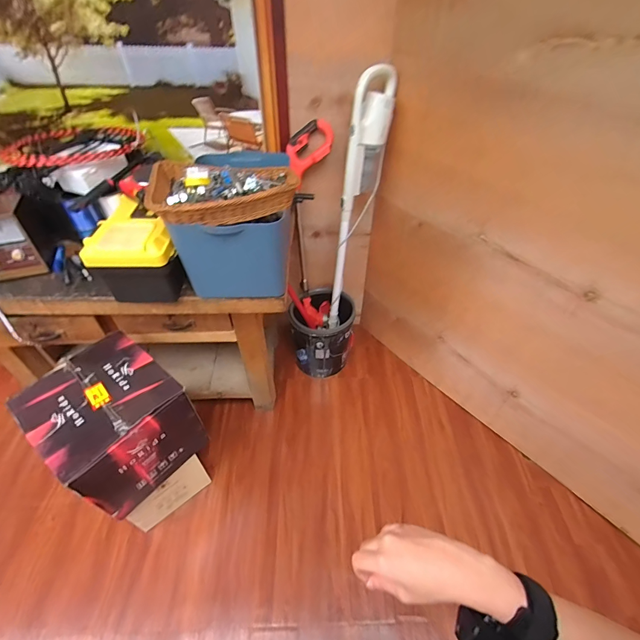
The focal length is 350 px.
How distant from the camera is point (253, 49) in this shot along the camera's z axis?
1.08m

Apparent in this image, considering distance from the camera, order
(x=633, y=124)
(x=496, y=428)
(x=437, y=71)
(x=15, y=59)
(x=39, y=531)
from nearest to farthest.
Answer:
(x=633, y=124)
(x=437, y=71)
(x=15, y=59)
(x=39, y=531)
(x=496, y=428)

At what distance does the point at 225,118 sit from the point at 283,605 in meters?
1.63

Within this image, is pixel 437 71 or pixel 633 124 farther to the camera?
pixel 437 71

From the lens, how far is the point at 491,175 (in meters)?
1.03

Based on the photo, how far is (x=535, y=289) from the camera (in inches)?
43.31

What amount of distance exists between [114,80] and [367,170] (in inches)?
34.26

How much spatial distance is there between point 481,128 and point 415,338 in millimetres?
940

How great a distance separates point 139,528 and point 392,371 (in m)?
1.23

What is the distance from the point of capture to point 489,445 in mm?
1510

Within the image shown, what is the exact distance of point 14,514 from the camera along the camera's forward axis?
127.9 centimetres

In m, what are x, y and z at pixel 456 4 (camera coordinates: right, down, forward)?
(0.338, -0.781, 0.868)

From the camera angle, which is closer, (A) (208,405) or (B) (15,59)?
(B) (15,59)

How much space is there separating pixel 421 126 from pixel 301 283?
30.44 inches

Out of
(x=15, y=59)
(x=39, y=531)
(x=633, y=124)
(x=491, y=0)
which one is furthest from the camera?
(x=39, y=531)

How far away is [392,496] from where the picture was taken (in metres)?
1.38

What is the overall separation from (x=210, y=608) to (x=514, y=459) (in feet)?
4.12

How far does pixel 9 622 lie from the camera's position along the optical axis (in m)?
1.08

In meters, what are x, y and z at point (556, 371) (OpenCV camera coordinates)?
(0.814, 0.179, 1.199)

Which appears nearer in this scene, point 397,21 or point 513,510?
point 397,21

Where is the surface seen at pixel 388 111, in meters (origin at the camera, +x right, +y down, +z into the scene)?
(0.218, -0.659, 1.110)

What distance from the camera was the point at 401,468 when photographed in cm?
144.6

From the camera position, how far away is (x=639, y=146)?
2.425ft
